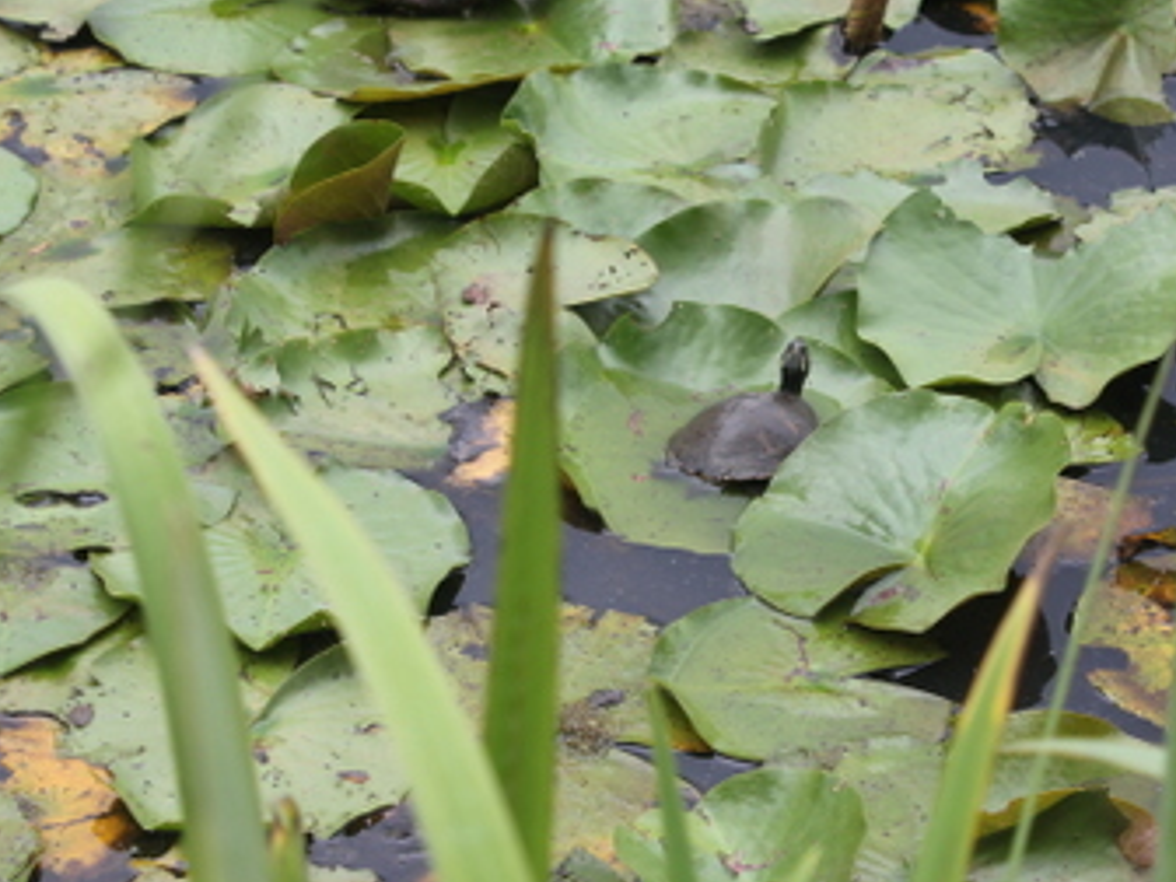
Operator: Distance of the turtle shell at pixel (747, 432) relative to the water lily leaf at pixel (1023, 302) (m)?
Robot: About 0.21 metres.
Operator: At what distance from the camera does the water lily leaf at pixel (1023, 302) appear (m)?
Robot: Close to 1.97 metres.
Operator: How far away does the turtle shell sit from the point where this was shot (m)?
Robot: 1.88 metres or so.
